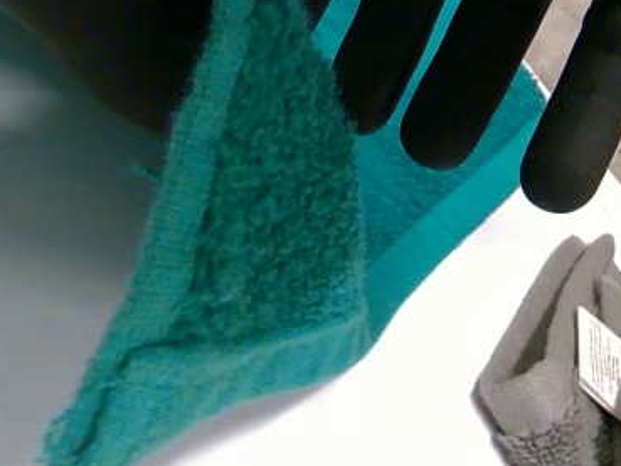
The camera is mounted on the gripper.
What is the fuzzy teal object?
It looks like a terry cloth or towel.

Pixel 468,424 or pixel 362,443, which one's closer?
pixel 362,443

How far is pixel 620,453 from where the picture was taken in centimeters? No need to be exact. Leave out the unit.
23

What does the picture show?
A close-up of a teal terry cloth near black gripper fingers, with a gray fabric item lying on a white surface to the right.

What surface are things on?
They are on a smooth white surface.

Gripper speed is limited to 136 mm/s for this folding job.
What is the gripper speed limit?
The gripper speed limit is 136 mm/s.

is pixel 285,451 behind the white label at 603,360 depth-wise
No

